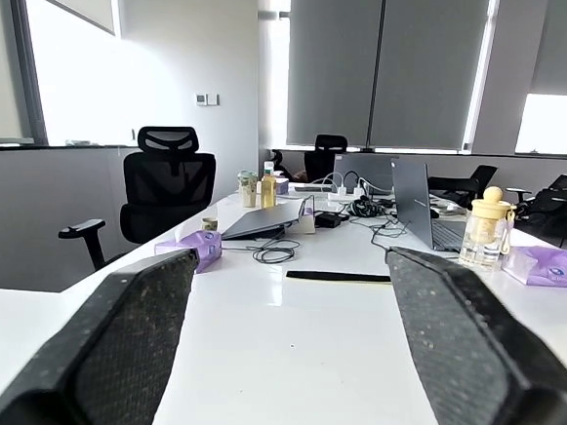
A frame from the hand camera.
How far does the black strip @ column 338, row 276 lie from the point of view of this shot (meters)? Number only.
0.614
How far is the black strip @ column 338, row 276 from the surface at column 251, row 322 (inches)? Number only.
9.5
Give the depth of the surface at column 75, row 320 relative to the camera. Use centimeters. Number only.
5.6
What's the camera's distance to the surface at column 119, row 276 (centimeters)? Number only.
6.9
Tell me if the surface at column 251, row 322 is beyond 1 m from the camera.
Nope.
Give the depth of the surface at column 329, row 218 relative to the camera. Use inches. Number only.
39.0
